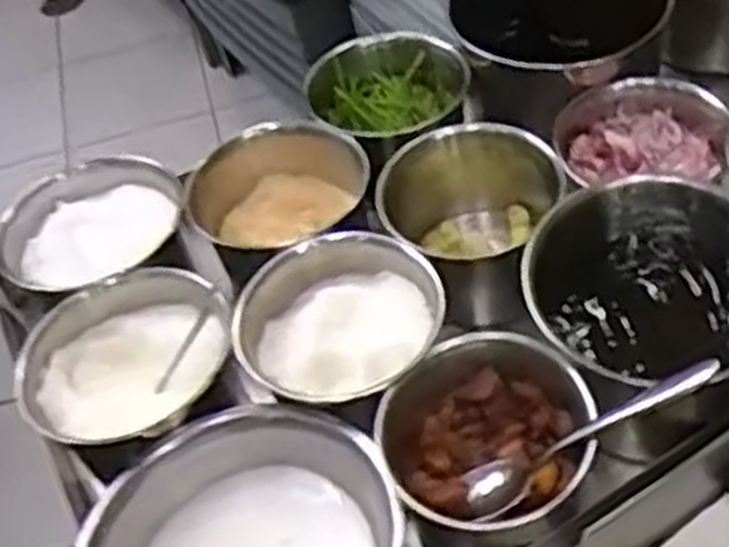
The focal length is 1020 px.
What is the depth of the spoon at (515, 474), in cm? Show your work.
Opposite edges: (464, 501), (715, 375)
Actual size across the view ≈ 15.5 cm
Size in the image = sqrt((715 - 464)^2 + (501 - 375)^2) = 281 px
Depth = focal length * actual size / size in the image = 1020 * 15.5 / 281 = 56.3 cm
